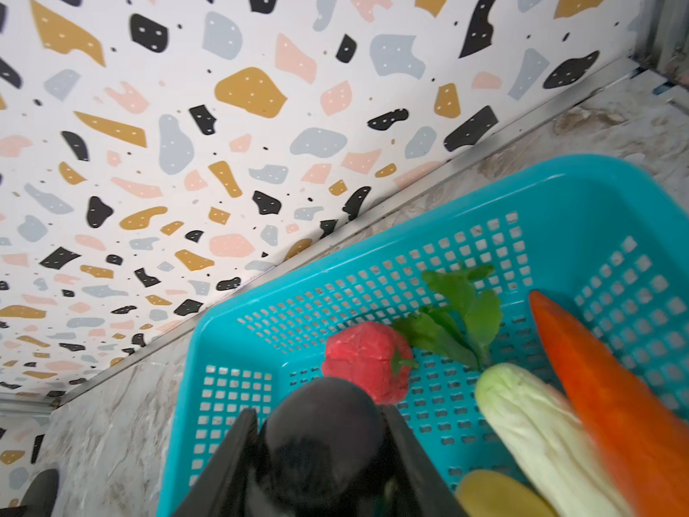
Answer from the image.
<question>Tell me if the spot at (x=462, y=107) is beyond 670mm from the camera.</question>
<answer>no</answer>
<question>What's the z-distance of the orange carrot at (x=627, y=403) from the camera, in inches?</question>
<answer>about 6.2in</answer>
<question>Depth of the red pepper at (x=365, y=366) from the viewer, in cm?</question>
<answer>about 23.3cm</answer>
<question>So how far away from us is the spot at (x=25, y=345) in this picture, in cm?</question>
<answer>about 47.8cm</answer>
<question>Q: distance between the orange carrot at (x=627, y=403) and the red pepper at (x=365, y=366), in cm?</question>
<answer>about 14.5cm</answer>
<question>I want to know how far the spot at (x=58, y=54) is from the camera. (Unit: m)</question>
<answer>about 0.207m</answer>
